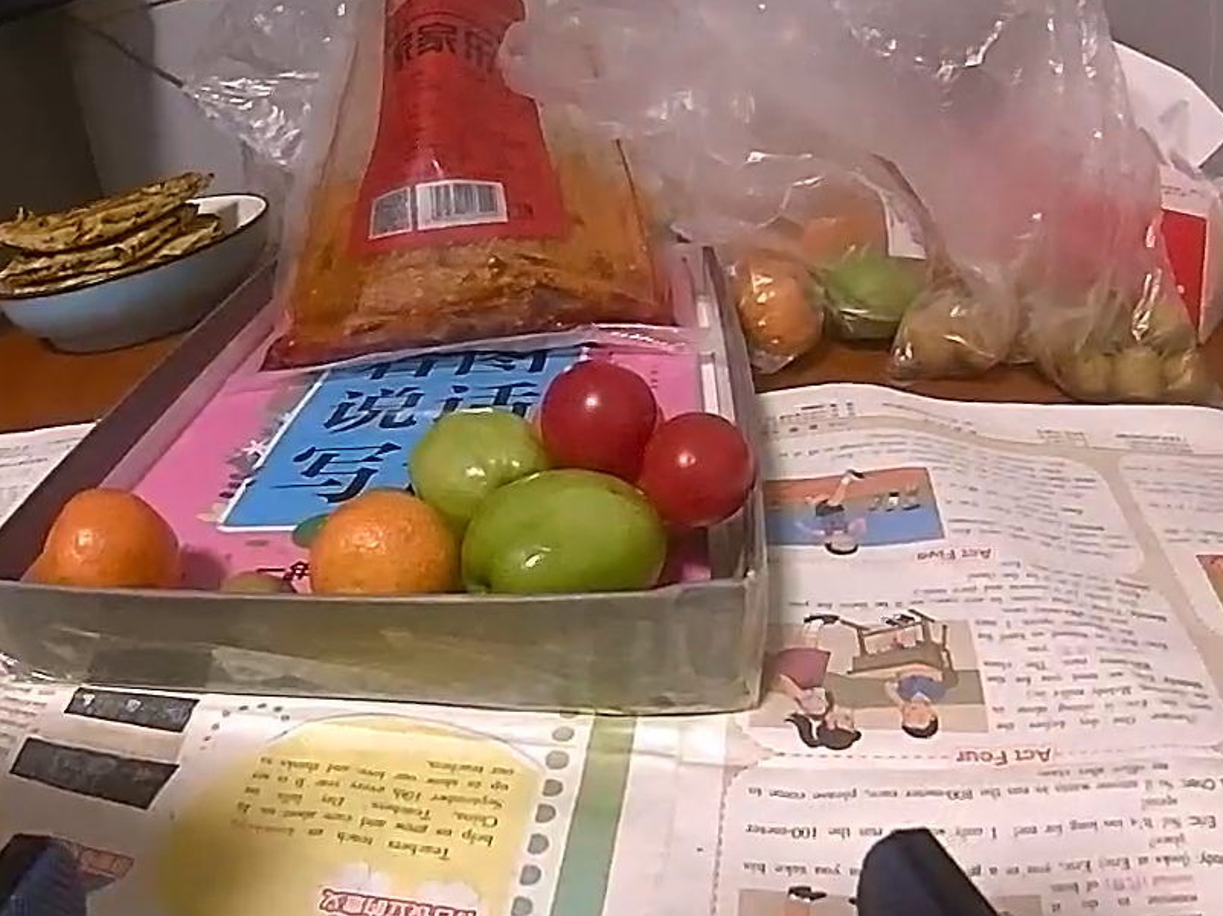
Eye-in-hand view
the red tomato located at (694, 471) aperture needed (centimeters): 2.9
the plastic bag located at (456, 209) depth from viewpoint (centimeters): 37.8
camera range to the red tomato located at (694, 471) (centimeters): 22.5
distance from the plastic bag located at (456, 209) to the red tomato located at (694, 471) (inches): 8.2
